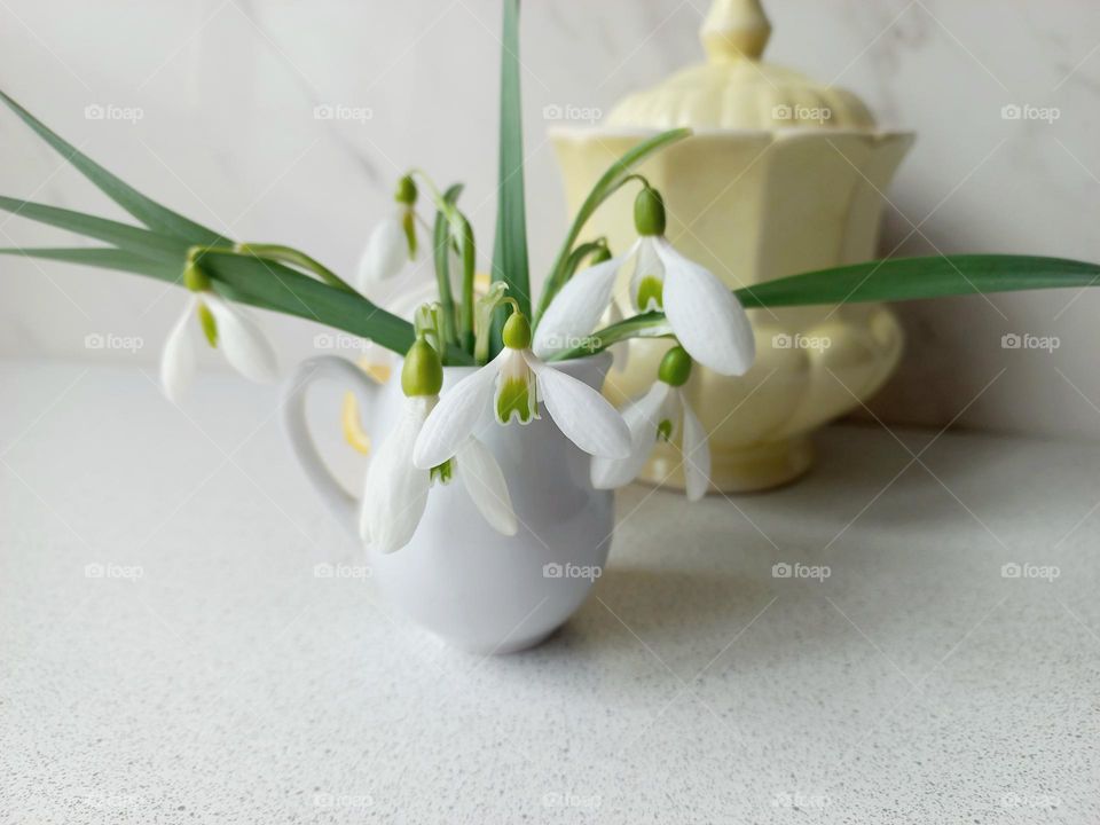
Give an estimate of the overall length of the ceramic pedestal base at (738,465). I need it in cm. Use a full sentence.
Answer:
The longest measurement of the ceramic pedestal base at (738,465) is around 4.2 centimetres.
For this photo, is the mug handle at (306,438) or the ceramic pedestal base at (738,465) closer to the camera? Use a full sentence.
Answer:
Of the two, the mug handle at (306,438) and the ceramic pedestal base at (738,465), the one nearest the camera is the mug handle.
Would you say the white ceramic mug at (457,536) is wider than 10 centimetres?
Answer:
no
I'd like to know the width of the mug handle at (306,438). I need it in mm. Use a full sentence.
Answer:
The span of the mug handle at (306,438) from edge to edge is 16 millimetres.
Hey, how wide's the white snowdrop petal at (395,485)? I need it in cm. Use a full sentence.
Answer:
The true width of the white snowdrop petal at (395,485) is 0.9 centimetres.
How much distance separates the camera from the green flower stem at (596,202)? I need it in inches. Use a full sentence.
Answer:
The distance between the lens and the green flower stem at (596,202) is 8.5 inches.
